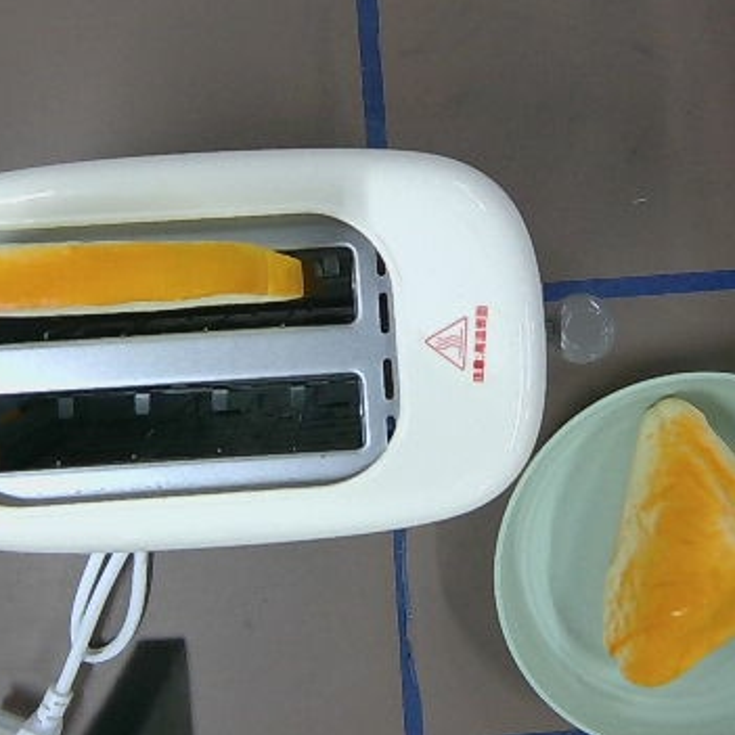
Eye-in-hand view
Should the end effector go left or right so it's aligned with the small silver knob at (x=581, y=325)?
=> right
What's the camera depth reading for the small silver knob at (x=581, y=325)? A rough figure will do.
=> around 13 in
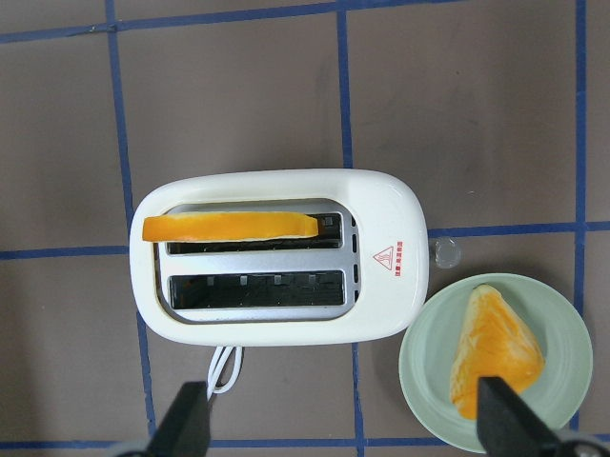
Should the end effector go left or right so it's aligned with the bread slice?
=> left
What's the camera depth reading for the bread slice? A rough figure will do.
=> around 9 in
